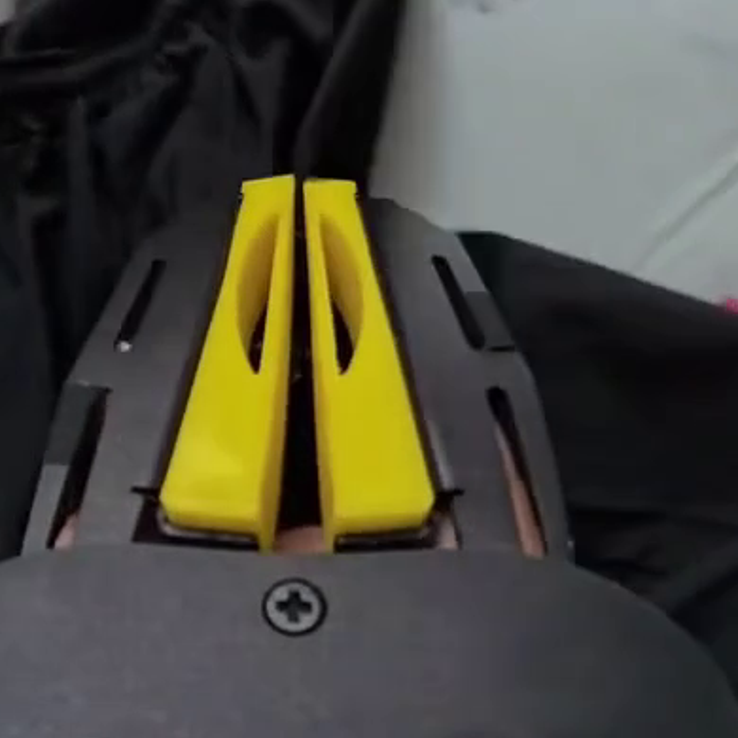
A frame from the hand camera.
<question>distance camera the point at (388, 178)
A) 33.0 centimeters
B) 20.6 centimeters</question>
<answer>B) 20.6 centimeters</answer>
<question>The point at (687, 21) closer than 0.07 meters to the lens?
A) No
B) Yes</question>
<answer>A) No</answer>
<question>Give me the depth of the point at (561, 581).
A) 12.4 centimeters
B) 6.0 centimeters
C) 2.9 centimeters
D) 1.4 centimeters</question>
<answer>B) 6.0 centimeters</answer>
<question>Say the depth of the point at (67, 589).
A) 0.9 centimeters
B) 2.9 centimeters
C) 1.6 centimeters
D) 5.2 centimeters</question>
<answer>D) 5.2 centimeters</answer>
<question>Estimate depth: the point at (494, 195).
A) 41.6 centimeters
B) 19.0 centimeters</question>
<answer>B) 19.0 centimeters</answer>
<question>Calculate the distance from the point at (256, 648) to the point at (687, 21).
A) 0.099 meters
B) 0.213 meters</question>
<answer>B) 0.213 meters</answer>
